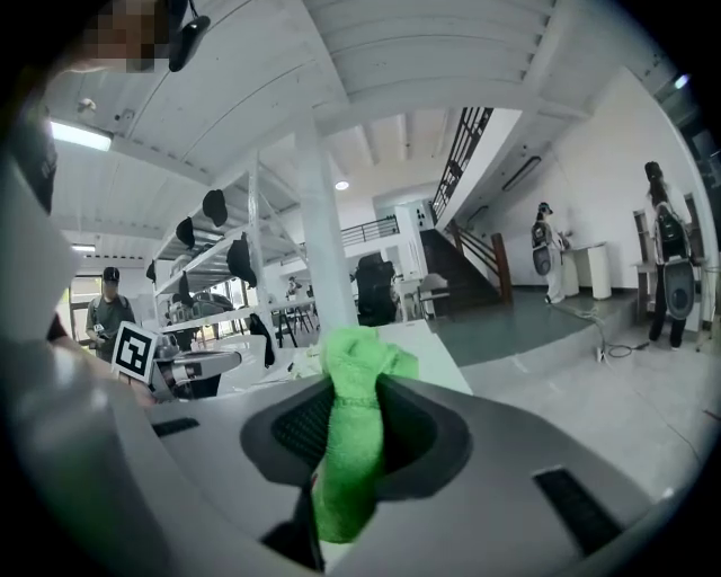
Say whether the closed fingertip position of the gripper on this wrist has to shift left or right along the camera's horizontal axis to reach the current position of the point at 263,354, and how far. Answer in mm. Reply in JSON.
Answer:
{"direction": "left", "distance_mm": 455}

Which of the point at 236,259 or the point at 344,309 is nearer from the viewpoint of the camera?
the point at 236,259

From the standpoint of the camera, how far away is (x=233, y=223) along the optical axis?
1281mm

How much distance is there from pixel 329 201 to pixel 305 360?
1185 mm

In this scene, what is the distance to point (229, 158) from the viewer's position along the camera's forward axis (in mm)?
1395

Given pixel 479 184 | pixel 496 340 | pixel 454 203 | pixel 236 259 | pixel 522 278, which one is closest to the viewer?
pixel 236 259

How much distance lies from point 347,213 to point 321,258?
6.129m

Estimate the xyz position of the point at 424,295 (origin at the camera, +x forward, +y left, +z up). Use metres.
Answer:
(2.772, -1.019, -0.111)

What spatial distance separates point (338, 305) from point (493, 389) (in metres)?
1.135

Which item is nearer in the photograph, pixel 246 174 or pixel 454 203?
pixel 246 174

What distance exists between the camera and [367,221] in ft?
21.383

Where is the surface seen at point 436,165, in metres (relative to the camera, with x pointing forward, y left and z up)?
(5.483, -2.852, 4.887)

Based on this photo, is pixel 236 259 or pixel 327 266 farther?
pixel 327 266

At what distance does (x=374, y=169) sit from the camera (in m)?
6.004

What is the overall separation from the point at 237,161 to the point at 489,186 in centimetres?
457.5

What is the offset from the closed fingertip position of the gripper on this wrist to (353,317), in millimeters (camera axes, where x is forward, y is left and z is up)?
(1150, 74, -157)

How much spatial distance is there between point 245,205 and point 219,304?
89.1 cm

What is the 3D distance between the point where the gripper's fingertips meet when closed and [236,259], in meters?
0.848

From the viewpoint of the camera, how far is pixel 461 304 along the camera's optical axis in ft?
9.998

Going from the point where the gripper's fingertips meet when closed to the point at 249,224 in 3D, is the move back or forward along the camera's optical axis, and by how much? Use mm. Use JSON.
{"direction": "forward", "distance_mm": 645}

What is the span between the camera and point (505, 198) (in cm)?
298.7

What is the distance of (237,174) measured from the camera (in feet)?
2.560

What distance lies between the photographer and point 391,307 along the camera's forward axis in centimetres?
164.3

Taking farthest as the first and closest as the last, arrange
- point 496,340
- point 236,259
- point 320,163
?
point 496,340 → point 320,163 → point 236,259

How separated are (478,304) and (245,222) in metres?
3.790

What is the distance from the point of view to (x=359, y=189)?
6.324 metres

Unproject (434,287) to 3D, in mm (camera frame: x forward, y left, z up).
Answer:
(2668, -1158, 22)
